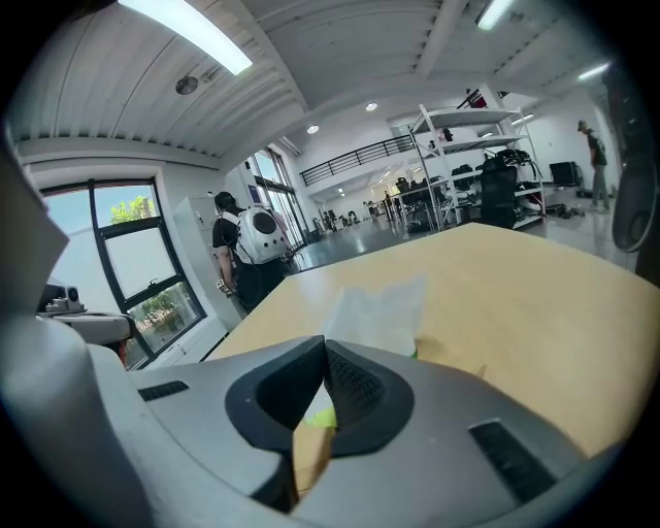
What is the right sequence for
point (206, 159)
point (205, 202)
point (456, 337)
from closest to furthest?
point (456, 337)
point (205, 202)
point (206, 159)

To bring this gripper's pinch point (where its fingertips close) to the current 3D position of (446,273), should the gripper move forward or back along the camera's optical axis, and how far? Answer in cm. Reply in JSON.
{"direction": "forward", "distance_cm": 23.3}

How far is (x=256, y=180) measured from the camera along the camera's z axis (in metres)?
3.447

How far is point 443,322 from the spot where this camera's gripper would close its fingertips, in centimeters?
23.8

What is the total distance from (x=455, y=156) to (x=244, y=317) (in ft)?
23.541

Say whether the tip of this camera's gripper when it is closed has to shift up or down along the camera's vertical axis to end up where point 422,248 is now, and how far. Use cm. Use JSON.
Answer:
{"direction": "up", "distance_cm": 11.0}

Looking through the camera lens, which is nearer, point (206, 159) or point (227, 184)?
point (206, 159)

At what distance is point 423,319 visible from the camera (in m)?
0.250

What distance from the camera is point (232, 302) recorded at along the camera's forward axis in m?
1.583

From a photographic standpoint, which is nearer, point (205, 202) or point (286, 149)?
point (205, 202)

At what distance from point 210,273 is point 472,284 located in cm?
205.9

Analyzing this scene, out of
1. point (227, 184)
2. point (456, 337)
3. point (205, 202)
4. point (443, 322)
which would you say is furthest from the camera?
point (227, 184)

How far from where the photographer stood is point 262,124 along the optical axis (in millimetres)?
1820

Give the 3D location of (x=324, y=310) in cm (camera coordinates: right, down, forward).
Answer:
(-1.2, 12.9, 40.6)

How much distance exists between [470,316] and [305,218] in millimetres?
4578

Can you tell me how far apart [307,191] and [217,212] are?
3.690 m

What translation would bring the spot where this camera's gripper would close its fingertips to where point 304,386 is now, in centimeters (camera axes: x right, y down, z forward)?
(-0.9, 2.9, -1.9)

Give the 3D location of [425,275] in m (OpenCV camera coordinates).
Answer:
(0.255, 0.035, 0.372)

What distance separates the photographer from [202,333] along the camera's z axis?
1.478 m

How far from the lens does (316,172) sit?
186.34 inches

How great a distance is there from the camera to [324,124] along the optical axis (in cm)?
433.2

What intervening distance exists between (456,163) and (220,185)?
672.0 centimetres

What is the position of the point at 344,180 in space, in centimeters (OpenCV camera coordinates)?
(52.1, -263.2, 466.5)

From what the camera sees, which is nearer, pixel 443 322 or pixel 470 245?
pixel 443 322

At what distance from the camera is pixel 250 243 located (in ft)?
3.519

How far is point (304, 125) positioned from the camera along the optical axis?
1.928 metres

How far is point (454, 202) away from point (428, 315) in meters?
1.963
